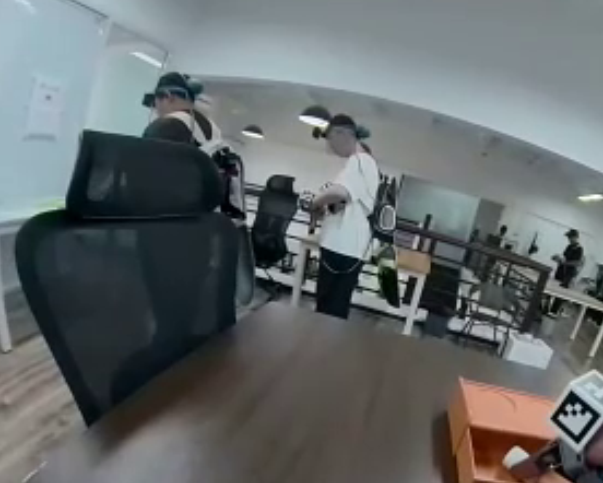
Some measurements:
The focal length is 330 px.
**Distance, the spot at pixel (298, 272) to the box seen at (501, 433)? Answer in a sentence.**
Measured in 3D, the distance from the spot at pixel (298, 272) to the box seen at (501, 433) is 7.4 feet.

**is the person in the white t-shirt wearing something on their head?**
yes, they are

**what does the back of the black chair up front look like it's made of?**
black mesh

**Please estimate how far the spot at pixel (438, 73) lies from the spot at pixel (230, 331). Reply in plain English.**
Straight-line distance, the spot at pixel (438, 73) to the spot at pixel (230, 331): 11.0 feet.

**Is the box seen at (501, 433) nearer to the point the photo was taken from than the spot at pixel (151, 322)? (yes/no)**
Yes

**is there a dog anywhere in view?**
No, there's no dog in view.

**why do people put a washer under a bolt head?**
A washer spreads the clamping load and protects the surface underneath.

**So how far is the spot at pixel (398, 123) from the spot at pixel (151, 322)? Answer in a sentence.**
The spot at pixel (398, 123) and the spot at pixel (151, 322) sit about 15.5 feet from each other.

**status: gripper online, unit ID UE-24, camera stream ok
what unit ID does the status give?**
The unit ID is UE-24.

